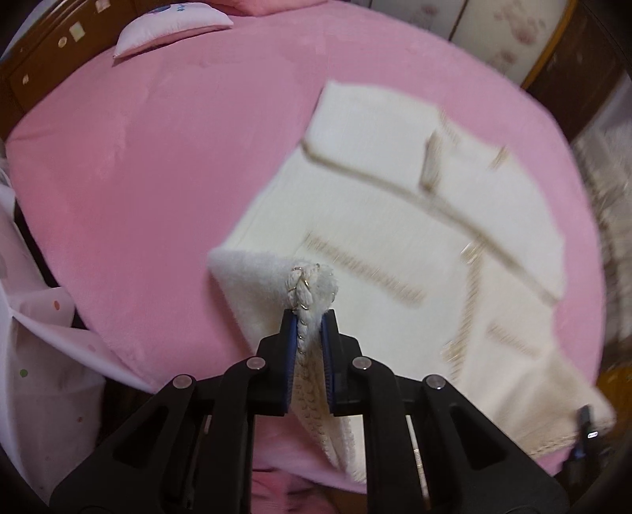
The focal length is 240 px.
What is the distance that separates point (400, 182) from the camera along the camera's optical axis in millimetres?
319

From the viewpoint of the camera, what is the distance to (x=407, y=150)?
0.341 metres

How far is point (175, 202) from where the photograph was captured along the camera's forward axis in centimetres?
28.1

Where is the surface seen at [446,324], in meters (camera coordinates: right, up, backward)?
(0.164, -0.081, -0.259)

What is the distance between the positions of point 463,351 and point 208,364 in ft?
0.992

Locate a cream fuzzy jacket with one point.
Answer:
(375, 206)

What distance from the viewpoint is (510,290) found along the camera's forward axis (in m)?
0.284

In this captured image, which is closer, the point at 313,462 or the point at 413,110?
the point at 313,462

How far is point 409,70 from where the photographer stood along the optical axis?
1.525 feet

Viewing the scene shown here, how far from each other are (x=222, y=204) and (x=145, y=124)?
10.55 inches

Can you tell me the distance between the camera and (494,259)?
0.298 metres

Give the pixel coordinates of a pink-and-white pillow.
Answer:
[170, 28]

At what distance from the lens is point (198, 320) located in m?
0.241

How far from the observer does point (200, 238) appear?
0.270 metres

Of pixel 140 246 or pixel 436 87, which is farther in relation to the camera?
pixel 436 87

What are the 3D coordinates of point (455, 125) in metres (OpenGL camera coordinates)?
(0.302, 0.283, -0.397)

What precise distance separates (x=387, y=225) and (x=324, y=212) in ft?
0.270

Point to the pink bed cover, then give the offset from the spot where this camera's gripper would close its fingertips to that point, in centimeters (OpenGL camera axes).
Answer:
(138, 157), offset (-28.4, 19.8, -16.5)

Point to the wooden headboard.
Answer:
[40, 67]

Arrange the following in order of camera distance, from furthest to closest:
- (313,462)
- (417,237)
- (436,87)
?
(436,87) > (417,237) > (313,462)

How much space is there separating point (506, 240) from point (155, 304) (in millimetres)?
513
